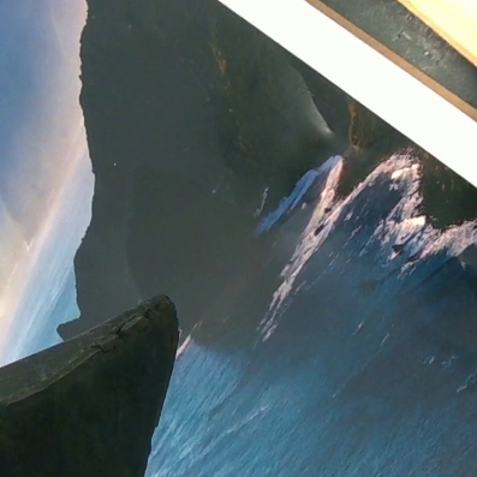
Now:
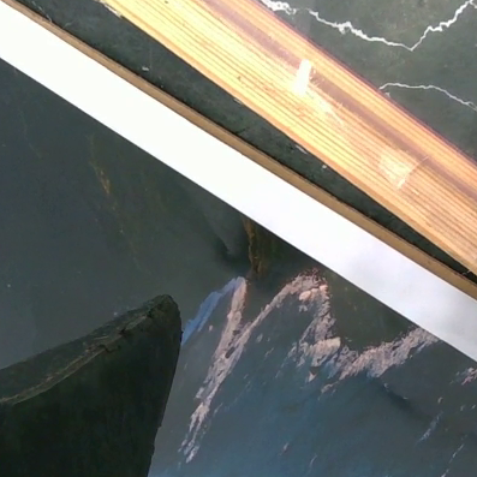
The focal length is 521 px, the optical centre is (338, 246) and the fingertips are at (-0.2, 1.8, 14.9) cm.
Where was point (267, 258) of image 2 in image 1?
[365, 138]
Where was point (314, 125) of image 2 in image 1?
out of view
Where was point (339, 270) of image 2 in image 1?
[431, 151]
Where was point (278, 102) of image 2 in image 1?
out of view
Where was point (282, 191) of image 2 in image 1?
[388, 72]
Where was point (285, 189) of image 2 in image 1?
[390, 70]
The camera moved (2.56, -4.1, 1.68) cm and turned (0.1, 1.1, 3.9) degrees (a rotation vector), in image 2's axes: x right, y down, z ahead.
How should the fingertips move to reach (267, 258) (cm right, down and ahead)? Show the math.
Same point in image 1: (365, 138)
Lens distortion: small
With the camera's turn undone = (365, 138) rotated by (-0.1, -1.1, -3.9) degrees = (348, 138)
Disparity in y = 138 - 258 = -120 px
Pixels from centre = 138 - 246 = -108 px
Depth = (focal length * move down - pixels from centre * move ahead) / disparity = (521 * (-4.1) - (-108) * 1.68) / (-120) = (-2136.1 - (-181.44)) / (-120) = -1954.66 / (-120) = 16.3 cm
Right of the camera = (x - centre x) * depth / focal length = (267 - 338) * 16.3 / 521 = -2.2 cm
Down from the camera = (y - centre y) * depth / focal length = (258 - 246) * 16.3 / 521 = 0.4 cm
From the fingertips = (right, down, depth) - fingertips = (-2.2, 0.4, 16.3) - (-0.2, 1.8, 14.9) = (-2.0, -1.4, 1.4) cm
Between the fingers? no
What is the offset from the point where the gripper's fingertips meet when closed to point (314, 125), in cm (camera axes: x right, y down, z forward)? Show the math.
Same point in image 1: out of view, so can't triangulate
Estimated depth: about 13.2 cm
Right of the camera = (x - centre x) * depth / focal length = (314 - 338) * 13.2 / 521 = -0.6 cm
Down from the camera = (y - centre y) * depth / focal length = (125 - 246) * 13.2 / 521 = -3.1 cm
From the fingertips = (right, down, depth) - fingertips = (-0.6, -3.1, 13.2) - (-0.2, 1.8, 14.9) = (-0.4, -4.9, -1.7) cm
Between the fingers? no
